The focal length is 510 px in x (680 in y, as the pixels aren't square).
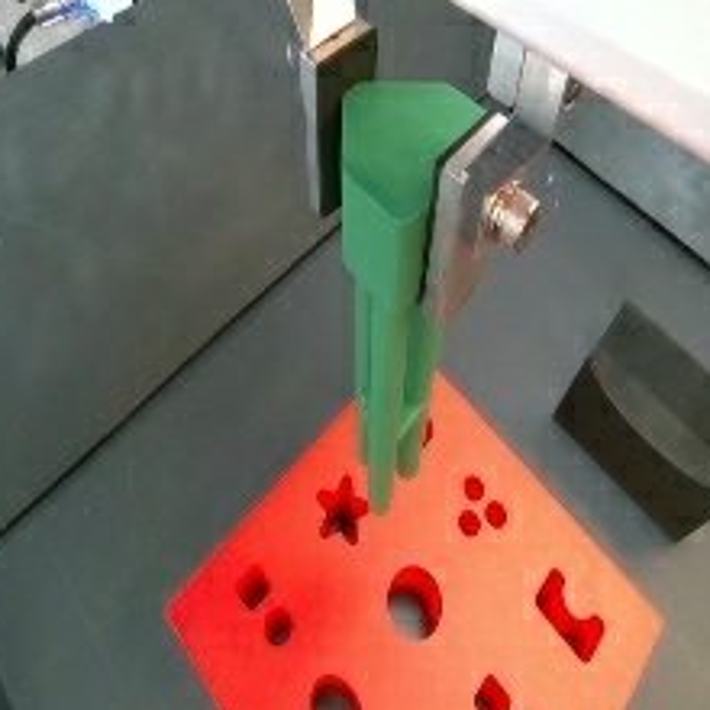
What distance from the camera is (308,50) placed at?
126mm

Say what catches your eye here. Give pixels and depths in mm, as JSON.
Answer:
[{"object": "red block", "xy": [408, 585], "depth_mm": 361}]

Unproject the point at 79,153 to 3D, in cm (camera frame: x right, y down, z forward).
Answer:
(-18.5, -10.2, 33.5)

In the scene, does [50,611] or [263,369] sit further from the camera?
[263,369]

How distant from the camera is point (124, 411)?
416 millimetres

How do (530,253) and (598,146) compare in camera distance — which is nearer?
(530,253)

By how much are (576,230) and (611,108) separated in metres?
0.111

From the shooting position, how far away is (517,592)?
1.087 feet

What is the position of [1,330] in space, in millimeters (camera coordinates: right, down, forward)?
(-231, -12, 329)

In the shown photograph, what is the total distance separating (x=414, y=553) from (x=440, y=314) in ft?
0.762

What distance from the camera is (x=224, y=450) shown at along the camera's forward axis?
0.417 m

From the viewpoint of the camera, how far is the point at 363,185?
12.4 cm

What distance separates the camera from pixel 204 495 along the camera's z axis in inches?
15.76

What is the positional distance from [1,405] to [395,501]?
10.79 inches

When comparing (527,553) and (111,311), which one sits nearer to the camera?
(527,553)

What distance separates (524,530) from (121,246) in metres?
0.330

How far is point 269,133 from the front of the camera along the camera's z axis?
0.450 meters

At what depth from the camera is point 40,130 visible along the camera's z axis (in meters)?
0.313
